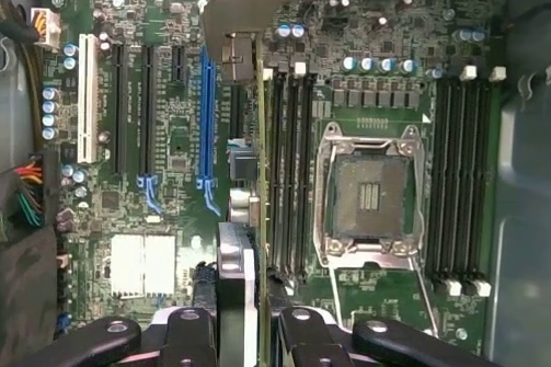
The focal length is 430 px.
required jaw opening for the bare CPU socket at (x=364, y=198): 5.3 centimetres
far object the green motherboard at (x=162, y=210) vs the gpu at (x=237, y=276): the green motherboard
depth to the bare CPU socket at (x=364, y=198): 30.2 centimetres
